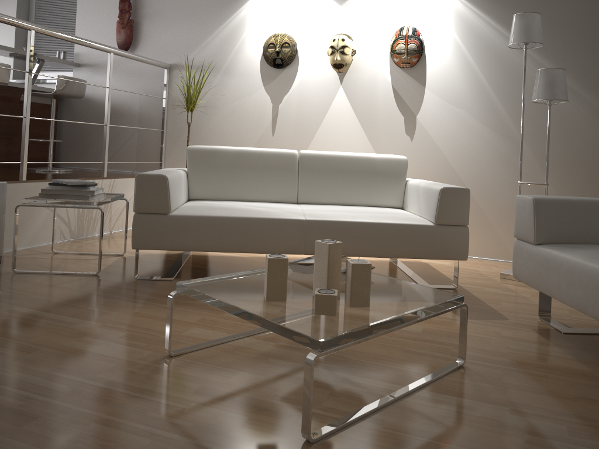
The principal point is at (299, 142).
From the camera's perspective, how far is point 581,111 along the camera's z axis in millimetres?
3590

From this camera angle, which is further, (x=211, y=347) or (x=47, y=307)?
(x=47, y=307)

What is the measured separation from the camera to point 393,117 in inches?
160

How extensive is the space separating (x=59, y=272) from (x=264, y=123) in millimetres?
2142

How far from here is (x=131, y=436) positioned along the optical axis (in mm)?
1269

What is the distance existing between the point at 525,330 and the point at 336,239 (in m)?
0.96

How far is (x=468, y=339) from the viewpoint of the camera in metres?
2.07

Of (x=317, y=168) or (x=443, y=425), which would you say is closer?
(x=443, y=425)

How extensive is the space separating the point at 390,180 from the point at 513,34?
1.21 metres

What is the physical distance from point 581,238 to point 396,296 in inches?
39.9

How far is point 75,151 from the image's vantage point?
5.20 metres

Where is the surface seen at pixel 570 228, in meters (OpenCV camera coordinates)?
(1.17, 0.37, 2.22)

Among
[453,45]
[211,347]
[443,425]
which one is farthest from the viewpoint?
[453,45]

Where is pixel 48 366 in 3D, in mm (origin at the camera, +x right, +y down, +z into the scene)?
(-805, 717, 1642)

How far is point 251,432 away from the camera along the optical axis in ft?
4.31

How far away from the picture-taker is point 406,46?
13.0 ft

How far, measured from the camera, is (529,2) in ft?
12.3

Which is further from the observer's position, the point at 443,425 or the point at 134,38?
the point at 134,38

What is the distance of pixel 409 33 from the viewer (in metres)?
3.99

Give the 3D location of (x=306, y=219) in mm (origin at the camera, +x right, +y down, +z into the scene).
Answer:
(38, 404, 2687)

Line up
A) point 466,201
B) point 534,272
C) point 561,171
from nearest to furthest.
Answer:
point 534,272 < point 466,201 < point 561,171

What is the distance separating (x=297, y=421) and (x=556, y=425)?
72 centimetres

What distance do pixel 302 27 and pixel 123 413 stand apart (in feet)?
11.4
